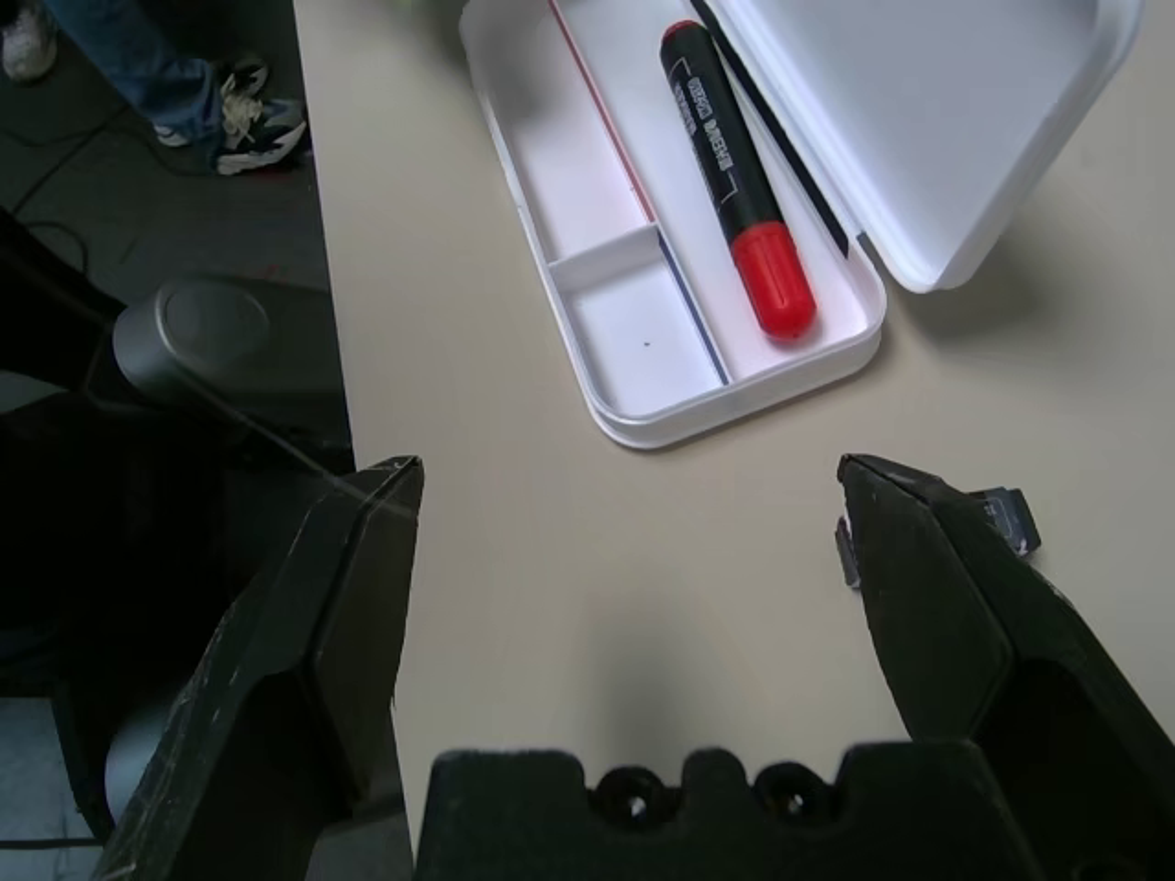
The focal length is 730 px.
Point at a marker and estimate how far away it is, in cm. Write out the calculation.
Location: (757, 234)
Edge pixels: (710, 191), (763, 170)
Apparent size = √((763 − 710)² + (191 − 170)²) = 57 px
Physical size ≈ 1.7 cm
Depth = focal length × physical size / apparent size = 730 × 1.7 / 57 = 21.8 cm
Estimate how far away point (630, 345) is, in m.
0.216
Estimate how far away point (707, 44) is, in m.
0.241
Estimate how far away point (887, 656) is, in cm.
10.3
